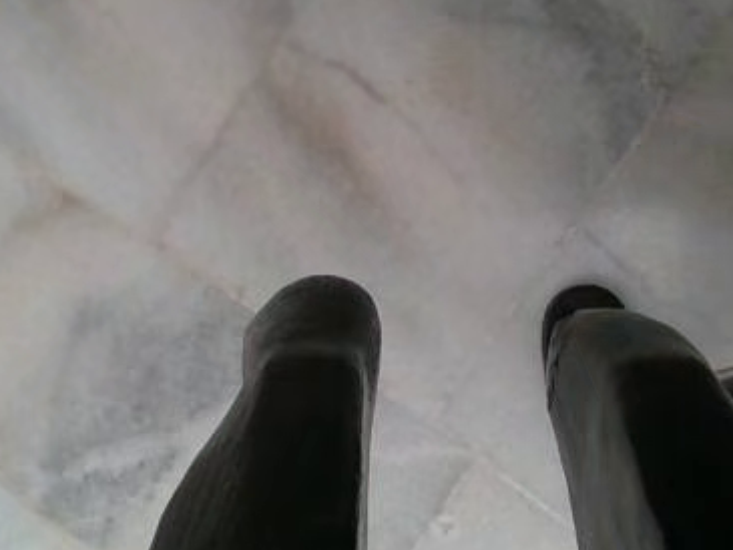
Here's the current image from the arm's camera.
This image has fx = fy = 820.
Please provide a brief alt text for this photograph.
Two dark gripper fingers extend over a pale, veined stone floor.
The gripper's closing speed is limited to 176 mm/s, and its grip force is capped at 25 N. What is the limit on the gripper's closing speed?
The gripper's closing speed is limited to 176 mm/s.
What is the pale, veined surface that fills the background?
A marble floor.
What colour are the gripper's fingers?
Black or very dark grey.
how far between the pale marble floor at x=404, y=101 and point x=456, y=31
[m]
0.07
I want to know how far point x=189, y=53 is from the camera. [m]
0.66
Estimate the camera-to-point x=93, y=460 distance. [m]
0.70
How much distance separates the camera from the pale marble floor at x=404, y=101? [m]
0.64
